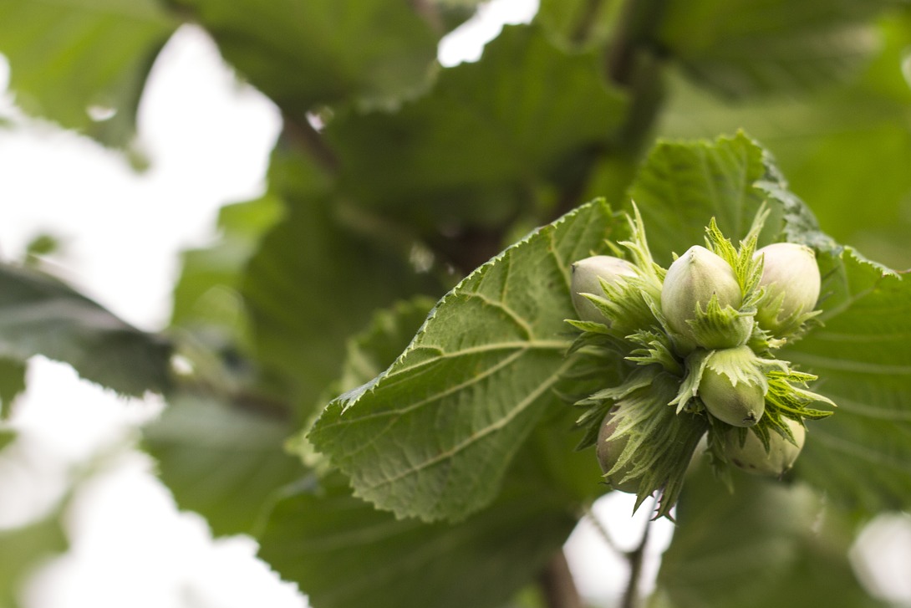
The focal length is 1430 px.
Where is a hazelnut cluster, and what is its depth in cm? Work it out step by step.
Pixel: (695, 358)
Opposite edges: (638, 502), (760, 214)
Span in pixels = √((760 − 638)² + (502 − 214)²) = 313 px
Actual span ≈ 5.5 cm
Depth = focal length × actual span / span in pixels = 1430 × 5.5 / 313 = 25.1 cm
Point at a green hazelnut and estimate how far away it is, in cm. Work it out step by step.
Pixel: (696, 290)
Opposite edges: (673, 335), (715, 254)
Span in pixels = √((715 − 673)² + (335 − 254)²) = 91 px
Actual span ≈ 1.6 cm
Depth = focal length × actual span / span in pixels = 1430 × 1.6 / 91 = 25.1 cm
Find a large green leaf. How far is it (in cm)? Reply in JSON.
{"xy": [875, 344], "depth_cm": 29.0}
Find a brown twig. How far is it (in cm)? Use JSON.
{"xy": [561, 590], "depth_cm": 41.5}
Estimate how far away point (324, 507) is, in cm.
32.3
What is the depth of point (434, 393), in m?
0.275
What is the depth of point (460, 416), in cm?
28.2
